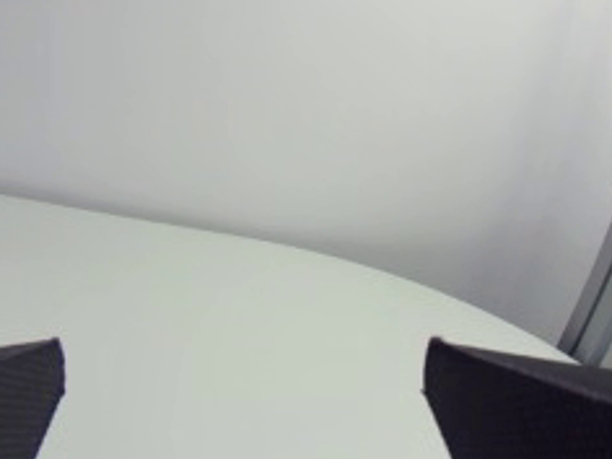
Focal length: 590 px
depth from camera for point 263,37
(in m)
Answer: 0.732 m
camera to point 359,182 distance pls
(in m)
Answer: 0.836 m
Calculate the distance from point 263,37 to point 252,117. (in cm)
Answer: 10.9 cm
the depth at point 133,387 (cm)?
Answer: 46.6 cm
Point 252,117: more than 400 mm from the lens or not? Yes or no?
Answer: yes
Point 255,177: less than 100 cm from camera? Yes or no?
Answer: yes
